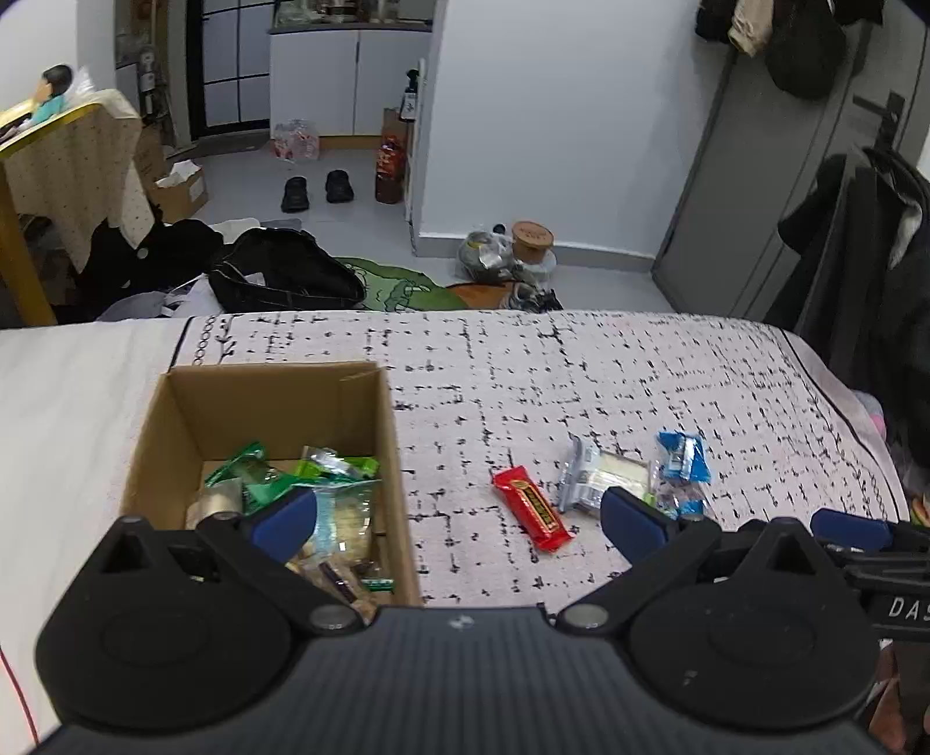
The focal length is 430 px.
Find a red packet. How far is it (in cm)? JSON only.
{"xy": [534, 512], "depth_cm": 30.2}
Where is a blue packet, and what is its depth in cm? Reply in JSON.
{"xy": [686, 465], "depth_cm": 33.4}
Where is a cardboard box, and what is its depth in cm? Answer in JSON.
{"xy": [204, 412], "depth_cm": 27.0}
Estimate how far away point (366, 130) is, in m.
2.096
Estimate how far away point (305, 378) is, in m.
0.273
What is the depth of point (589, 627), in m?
0.057
